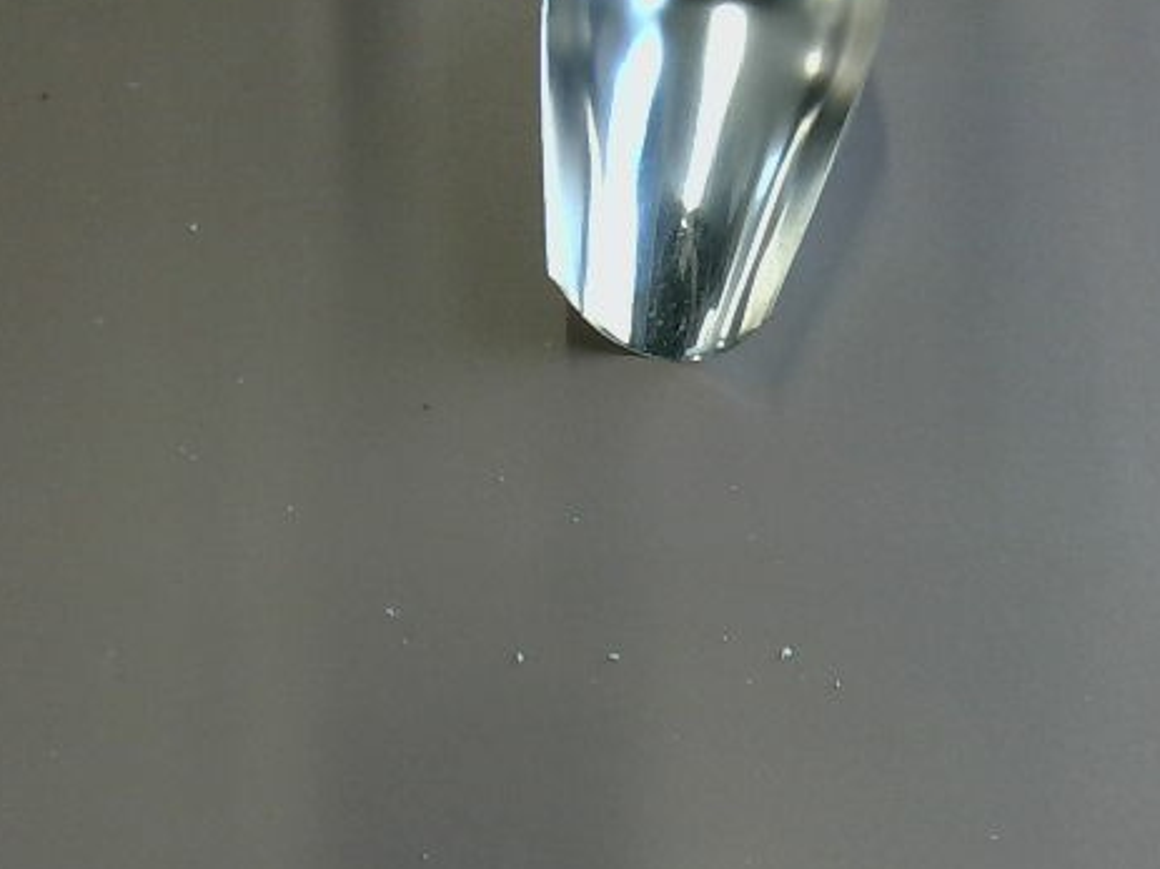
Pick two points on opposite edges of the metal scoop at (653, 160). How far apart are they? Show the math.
Actual size ≈ 8.2 cm
Edge pixels: (544, 160), (833, 160)
Size in the image = 833 − 544 = 289 px
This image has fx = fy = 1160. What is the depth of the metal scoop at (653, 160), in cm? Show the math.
Depth = focal length × actual size ÷ size in the image = 1160 × 8.2 ÷ 289 = 32.9 cm
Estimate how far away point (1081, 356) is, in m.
0.34
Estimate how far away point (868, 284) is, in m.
0.35
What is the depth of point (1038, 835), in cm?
33.4
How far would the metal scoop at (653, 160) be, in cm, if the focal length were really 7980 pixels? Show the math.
Depth = focal length × actual size ÷ size in the image = 7980 × 8.2 ÷ 289 = 226.4 cm
